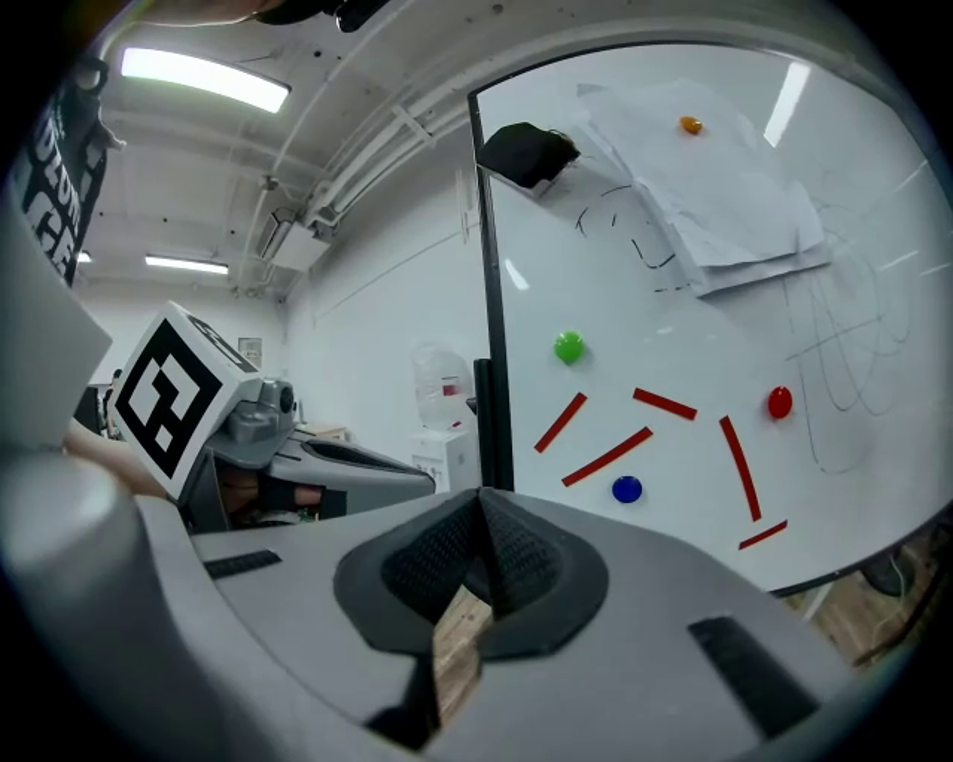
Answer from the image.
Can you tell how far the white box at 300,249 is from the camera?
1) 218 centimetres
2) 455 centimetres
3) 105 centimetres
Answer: 1
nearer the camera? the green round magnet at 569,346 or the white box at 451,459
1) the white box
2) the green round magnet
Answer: 2
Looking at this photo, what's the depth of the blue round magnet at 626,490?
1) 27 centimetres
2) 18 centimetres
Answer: 2
